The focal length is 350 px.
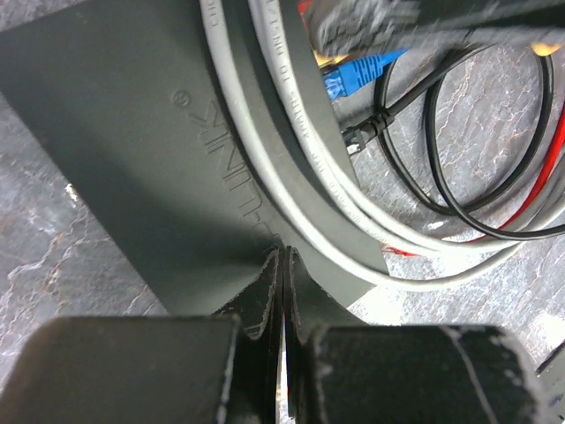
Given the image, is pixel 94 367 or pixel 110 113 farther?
pixel 110 113

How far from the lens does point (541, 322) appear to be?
32.2 cm

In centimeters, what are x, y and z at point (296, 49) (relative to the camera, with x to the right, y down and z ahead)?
(0.3, -6.2, 13.1)

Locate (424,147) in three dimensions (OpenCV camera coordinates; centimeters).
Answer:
(8.0, -3.9, 20.2)

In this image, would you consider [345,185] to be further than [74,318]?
Yes

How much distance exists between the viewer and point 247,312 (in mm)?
83

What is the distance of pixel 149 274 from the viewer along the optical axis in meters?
0.133

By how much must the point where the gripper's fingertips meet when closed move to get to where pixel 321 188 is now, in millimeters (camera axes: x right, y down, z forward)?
(17, -29, 3)

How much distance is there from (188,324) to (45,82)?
0.106 m

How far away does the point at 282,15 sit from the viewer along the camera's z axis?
124mm

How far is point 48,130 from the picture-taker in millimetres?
106

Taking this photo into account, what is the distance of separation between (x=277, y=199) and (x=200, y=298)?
5.3 centimetres

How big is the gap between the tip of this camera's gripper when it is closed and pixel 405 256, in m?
0.105

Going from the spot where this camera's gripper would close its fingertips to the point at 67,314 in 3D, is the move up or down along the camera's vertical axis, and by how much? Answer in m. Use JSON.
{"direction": "down", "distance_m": 0.025}

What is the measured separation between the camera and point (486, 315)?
28.0 centimetres

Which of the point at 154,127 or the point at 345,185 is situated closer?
the point at 154,127

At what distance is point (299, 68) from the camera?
0.437 ft

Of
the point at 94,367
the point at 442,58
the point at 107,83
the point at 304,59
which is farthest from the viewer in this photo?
the point at 442,58

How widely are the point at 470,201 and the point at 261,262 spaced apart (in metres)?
0.160

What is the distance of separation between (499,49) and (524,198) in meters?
0.113

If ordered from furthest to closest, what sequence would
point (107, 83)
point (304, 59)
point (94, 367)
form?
point (304, 59)
point (107, 83)
point (94, 367)

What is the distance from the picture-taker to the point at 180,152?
12.4 centimetres

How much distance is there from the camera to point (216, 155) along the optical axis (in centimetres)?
13.0

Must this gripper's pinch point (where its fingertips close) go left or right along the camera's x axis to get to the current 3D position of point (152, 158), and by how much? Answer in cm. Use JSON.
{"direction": "left", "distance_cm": 4.6}

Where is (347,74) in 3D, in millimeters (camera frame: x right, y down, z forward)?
(26, -60, 149)

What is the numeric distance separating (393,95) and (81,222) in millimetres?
161

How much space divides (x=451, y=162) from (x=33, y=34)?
0.212 m
